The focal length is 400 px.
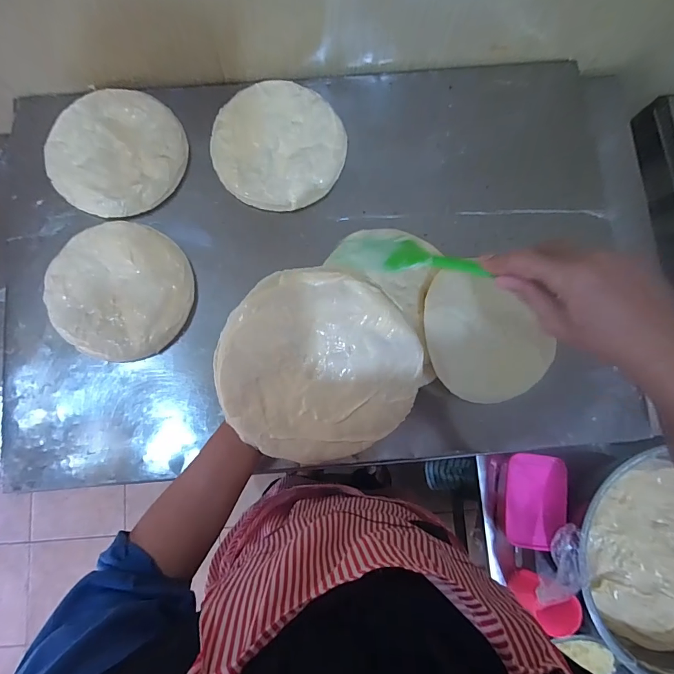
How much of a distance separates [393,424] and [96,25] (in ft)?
2.179

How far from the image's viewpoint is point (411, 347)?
0.400 metres

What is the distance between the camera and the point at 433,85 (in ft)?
2.239

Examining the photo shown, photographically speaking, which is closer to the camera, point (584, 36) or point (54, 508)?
point (584, 36)

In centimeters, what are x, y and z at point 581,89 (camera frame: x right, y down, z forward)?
(38.8, -38.9, 68.2)

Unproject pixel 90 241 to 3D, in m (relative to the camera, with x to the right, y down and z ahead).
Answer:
(-0.356, -0.135, 0.564)

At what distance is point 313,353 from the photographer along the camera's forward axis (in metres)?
0.376

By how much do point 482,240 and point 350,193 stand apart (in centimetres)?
21.3

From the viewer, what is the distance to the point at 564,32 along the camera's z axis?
0.647 m

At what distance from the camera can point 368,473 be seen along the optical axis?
1.244 meters

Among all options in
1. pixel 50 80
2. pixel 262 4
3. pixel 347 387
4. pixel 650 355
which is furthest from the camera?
pixel 50 80

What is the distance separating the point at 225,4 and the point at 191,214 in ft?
0.881

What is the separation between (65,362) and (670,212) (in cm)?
106.2

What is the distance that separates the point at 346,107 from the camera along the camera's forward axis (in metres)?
0.662

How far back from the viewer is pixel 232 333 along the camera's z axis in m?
0.353

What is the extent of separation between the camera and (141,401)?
54.6cm

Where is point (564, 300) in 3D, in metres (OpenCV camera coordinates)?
(0.164, -0.025, 0.297)

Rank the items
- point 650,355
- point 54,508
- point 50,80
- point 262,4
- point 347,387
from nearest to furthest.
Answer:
point 650,355
point 347,387
point 262,4
point 50,80
point 54,508

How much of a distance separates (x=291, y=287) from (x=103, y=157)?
45.1 cm

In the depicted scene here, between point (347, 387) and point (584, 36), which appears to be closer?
point (347, 387)

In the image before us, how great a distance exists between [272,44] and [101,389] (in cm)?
55.7

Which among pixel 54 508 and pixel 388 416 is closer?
pixel 388 416

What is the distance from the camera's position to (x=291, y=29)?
1.936ft
